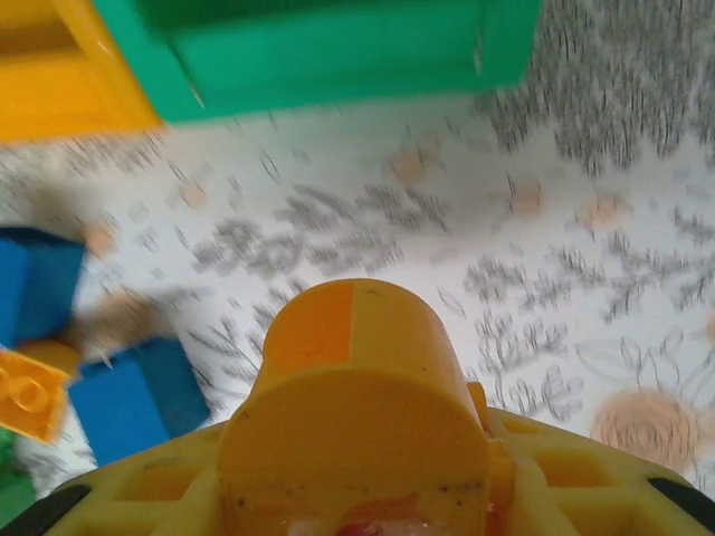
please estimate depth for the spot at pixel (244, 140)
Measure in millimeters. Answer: 178 millimeters.
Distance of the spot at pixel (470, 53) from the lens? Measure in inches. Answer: 5 inches.
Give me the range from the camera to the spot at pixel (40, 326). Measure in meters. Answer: 0.18 meters.
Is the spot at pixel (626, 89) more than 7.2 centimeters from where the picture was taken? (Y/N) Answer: Y.
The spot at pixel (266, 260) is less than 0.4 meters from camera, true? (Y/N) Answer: Y.
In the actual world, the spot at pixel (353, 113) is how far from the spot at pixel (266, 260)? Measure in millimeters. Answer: 69 millimeters.
